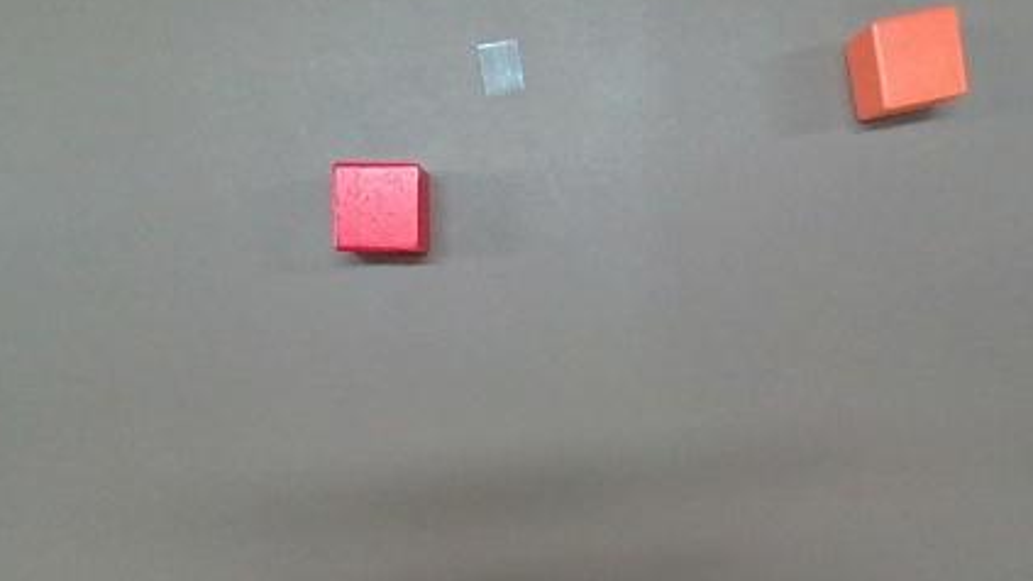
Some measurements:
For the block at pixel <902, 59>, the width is 6.3 cm.
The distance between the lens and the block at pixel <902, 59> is 53.9 cm.
